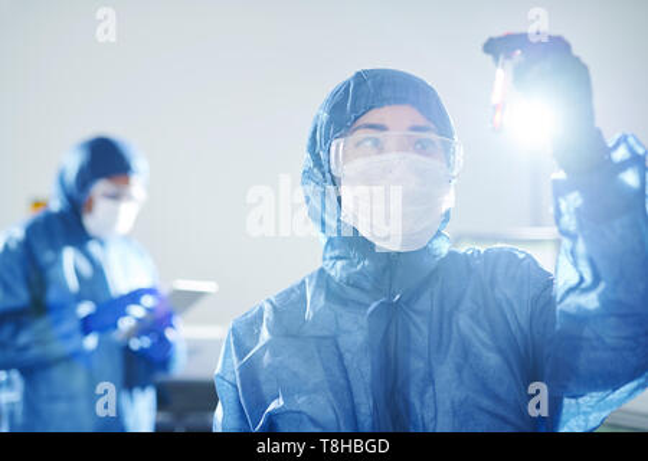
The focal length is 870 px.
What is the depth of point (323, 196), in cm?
115.5
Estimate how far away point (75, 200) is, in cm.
149.2
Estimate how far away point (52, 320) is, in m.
1.360
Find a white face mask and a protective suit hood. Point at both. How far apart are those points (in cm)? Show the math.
White face mask: at (396, 199), depth ≈ 110.0 cm
Protective suit hood: at (324, 193), depth ≈ 115.2 cm
Difference across the image ≈ 9.1 cm
Depth difference = 115.2 - 110.0 = 5.2 cm
Straight-line distance = sqrt(difference across the image^2 + depth difference^2) = sqrt(9.1^2 + 5.2^2) = 10.5 cm
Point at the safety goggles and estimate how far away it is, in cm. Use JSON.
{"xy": [395, 144], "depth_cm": 109.4}
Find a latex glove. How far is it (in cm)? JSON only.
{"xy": [560, 95], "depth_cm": 96.1}
